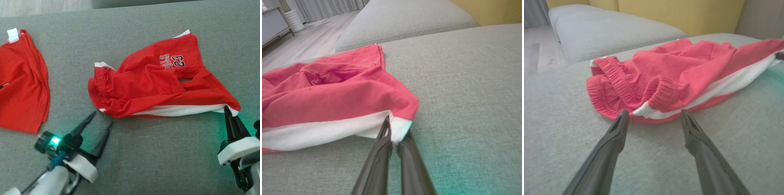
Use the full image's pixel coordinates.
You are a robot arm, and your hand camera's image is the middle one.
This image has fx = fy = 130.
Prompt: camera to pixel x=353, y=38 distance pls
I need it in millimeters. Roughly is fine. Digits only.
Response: 522

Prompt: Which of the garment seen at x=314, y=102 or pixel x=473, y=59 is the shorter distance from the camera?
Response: garment seen at x=314, y=102

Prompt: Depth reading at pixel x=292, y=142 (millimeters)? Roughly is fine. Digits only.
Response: 135

